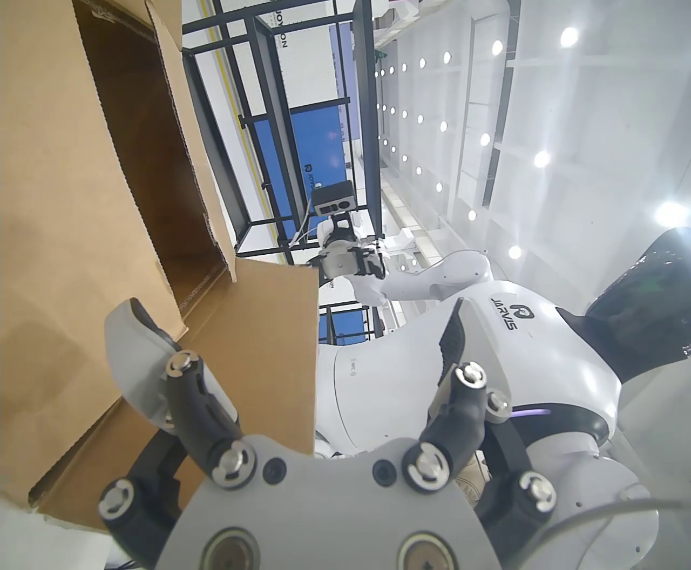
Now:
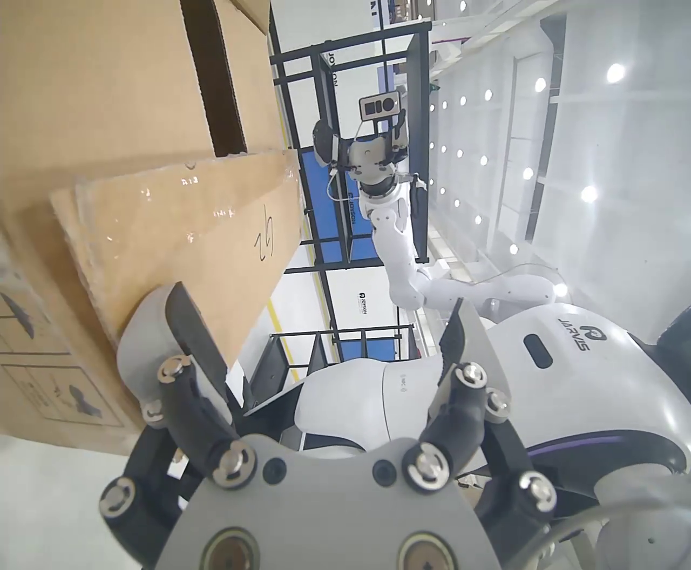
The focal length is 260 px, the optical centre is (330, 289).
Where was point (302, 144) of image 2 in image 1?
[253, 112]
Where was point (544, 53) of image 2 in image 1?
[501, 15]
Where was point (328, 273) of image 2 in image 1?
[292, 252]
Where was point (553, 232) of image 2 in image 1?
[509, 198]
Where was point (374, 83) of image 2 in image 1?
[328, 44]
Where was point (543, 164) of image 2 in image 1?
[500, 130]
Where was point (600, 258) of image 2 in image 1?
[551, 222]
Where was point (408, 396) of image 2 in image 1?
[358, 379]
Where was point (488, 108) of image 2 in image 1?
[447, 71]
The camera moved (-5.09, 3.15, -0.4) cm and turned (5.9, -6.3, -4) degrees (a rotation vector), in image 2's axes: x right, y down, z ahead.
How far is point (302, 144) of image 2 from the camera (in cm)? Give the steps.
In image 1: (253, 112)
Lens distortion: small
With the camera's turn undone = (253, 112) rotated by (-5.9, 6.3, 4) degrees = (297, 149)
Parallax in x = 297 - 302 = -5 px, too small to triangulate
Depth by eye: about 295.3 cm
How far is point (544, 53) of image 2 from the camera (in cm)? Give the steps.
In image 1: (501, 15)
Lens distortion: too large to triangulate
Depth by eye: about 313.1 cm
